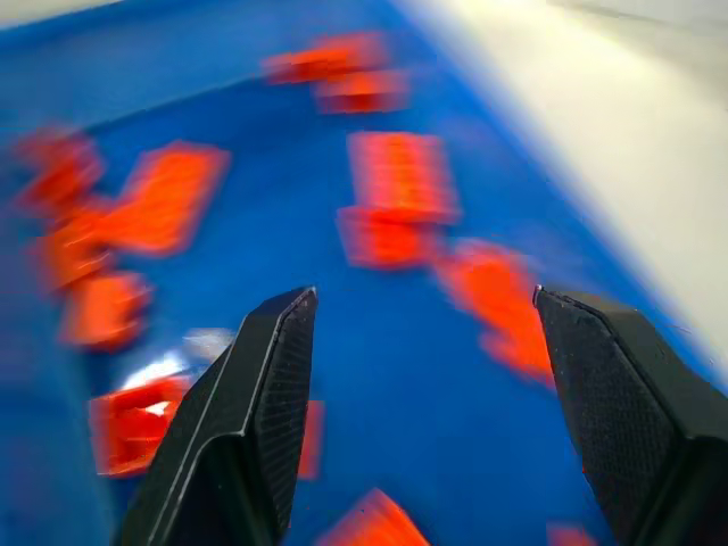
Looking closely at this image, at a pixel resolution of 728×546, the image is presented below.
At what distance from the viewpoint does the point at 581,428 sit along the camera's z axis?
81 millimetres

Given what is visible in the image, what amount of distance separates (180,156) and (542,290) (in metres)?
0.224

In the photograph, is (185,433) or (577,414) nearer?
(185,433)

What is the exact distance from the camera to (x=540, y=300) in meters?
0.102

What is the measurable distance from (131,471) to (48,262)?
0.358ft

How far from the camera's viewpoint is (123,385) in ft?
0.643

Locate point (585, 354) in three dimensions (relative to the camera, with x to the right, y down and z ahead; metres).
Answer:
(0.041, 0.015, 0.080)

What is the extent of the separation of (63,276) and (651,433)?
0.766 feet

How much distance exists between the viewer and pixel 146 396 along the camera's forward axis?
0.186 m

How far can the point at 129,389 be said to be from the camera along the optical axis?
0.187m

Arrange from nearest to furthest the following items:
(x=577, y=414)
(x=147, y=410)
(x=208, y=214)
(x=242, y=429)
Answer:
(x=242, y=429) < (x=577, y=414) < (x=147, y=410) < (x=208, y=214)

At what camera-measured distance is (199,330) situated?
0.211 meters

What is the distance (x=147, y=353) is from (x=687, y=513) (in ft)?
0.664

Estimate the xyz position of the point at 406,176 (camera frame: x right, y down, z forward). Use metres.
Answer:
(0.027, -0.053, 0.248)

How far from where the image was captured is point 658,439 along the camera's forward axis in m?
0.060

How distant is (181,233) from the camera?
233mm

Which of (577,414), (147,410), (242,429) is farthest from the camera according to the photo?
(147,410)

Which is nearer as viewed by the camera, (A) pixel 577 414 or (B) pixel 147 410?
(A) pixel 577 414

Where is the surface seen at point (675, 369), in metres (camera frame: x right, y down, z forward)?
(0.047, 0.014, 0.066)

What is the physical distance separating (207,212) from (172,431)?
0.640 ft

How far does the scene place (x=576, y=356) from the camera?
0.274 feet

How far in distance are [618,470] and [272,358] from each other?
0.185ft

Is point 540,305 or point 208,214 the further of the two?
point 208,214
